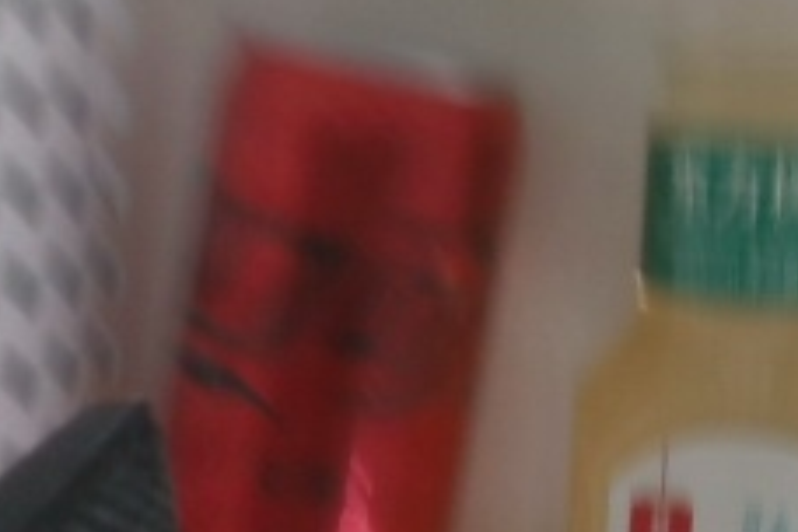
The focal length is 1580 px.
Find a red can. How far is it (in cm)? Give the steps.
Location: (323, 383)
Opposite edges: (176, 376), (462, 428)
Size in pixels = √((462 - 176)² + (428 - 376)²) = 291 px
Physical size ≈ 5.0 cm
Distance from the camera = focal length · physical size / size in pixels = 1580 · 5.0 / 291 = 27.1 cm
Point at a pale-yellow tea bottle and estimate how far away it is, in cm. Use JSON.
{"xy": [747, 467], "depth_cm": 24.8}
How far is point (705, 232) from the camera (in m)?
0.251
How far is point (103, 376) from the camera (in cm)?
29.9
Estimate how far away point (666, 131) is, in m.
0.258
